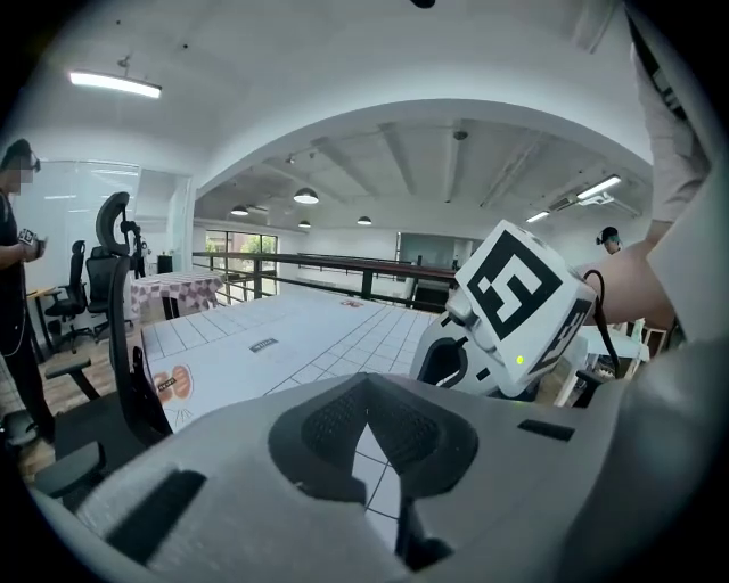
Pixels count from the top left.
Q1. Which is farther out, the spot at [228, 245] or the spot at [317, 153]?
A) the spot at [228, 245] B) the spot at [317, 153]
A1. A

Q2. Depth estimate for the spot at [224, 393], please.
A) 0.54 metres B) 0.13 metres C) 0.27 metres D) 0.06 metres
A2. C

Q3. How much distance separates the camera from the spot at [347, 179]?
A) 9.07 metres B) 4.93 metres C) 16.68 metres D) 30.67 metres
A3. B

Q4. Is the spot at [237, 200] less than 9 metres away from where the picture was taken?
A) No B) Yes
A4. B

